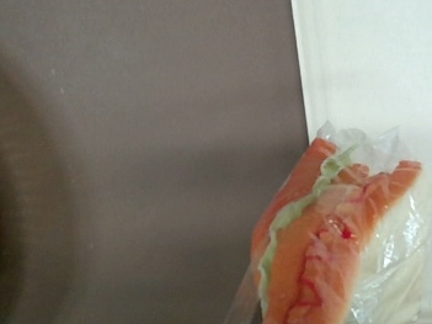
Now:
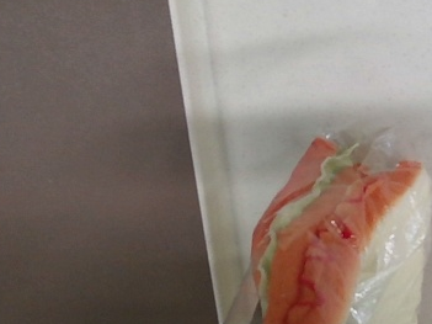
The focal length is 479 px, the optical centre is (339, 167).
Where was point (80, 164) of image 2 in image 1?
[200, 106]
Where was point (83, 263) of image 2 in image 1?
[198, 188]
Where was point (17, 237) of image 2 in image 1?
[142, 170]
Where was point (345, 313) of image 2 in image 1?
moved
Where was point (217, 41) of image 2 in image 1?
[319, 2]
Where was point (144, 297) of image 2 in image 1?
[250, 212]
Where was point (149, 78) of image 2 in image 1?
[261, 33]
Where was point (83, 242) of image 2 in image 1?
[199, 170]
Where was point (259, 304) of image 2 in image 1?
on the gripper
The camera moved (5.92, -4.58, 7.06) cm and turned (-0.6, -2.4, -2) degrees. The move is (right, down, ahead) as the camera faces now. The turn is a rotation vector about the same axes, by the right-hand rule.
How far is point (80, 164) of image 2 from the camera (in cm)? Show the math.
Same point in image 1: (200, 106)
Lens distortion: small
Corrected for the turn = (200, 106) rotated by (0.6, 2.4, 2) degrees = (224, 97)
Shift in x = 224 - 80 = 144 px
Pixels from centre = 224 - 339 = -115 px
Depth = (focal length * move right - pixels from centre * move ahead) / shift = (479 * 5.92 - (-115) * 7.06) / 144 = (2835.68 - (-811.9)) / 144 = 3647.58 / 144 = 25.3 cm
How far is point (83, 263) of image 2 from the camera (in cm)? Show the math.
Same point in image 1: (198, 188)
Lens distortion: small
Corrected for the turn = (198, 188) rotated by (0.6, 2.4, 2) degrees = (219, 178)
Shift in x = 219 - 83 = 136 px
Pixels from centre = 219 - 339 = -120 px
Depth = (focal length * move right - pixels from centre * move ahead) / shift = (479 * 5.92 - (-120) * 7.06) / 136 = (2835.68 - (-847.2)) / 136 = 3682.88 / 136 = 27.1 cm
